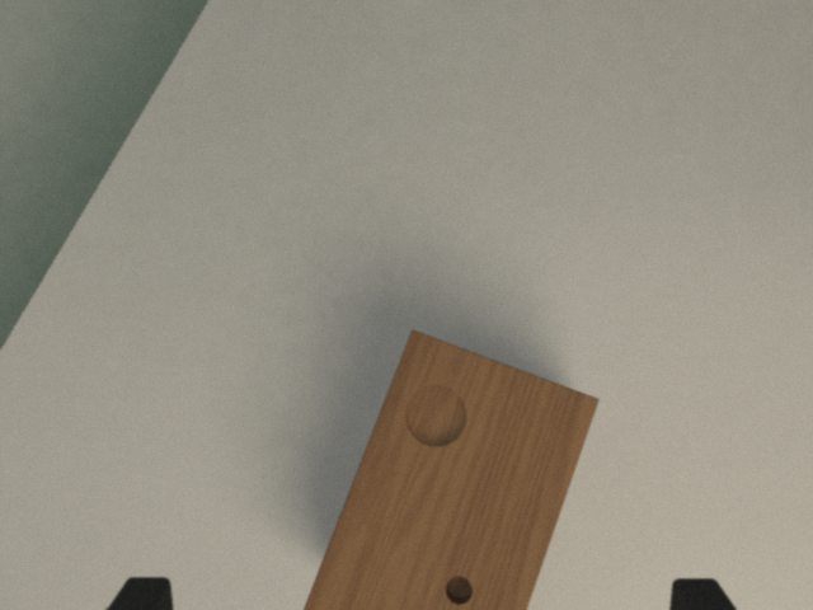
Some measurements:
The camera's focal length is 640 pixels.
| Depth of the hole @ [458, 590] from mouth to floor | 1.0 centimeters |
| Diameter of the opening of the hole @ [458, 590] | 1.1 centimeters |
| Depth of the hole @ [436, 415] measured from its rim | 0.3 centimeters |
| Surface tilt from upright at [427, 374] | 90 deg |
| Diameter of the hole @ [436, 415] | 2.5 centimeters |
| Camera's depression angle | 77 deg |
